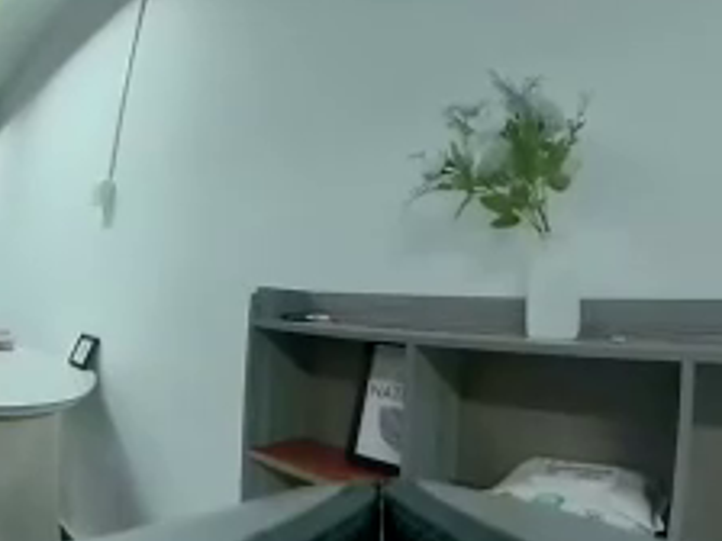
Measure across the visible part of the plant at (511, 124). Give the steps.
Real size ~ 16.5 cm
Edge pixels: (481, 205), (529, 79)
Size in pixels = sqrt((529 - 481)**2 + (205 - 79)**2) = 135 px
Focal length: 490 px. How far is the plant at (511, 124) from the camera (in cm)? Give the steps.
Distance = focal length * real size / size in pixels = 490 * 16.5 / 135 = 59.9 cm
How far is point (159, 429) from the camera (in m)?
1.144
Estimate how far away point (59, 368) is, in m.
1.370
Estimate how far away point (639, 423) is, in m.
0.525
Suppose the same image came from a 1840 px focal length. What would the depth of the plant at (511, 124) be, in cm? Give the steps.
Distance = focal length * real size / size in pixels = 1840 * 16.5 / 135 = 224.9 cm
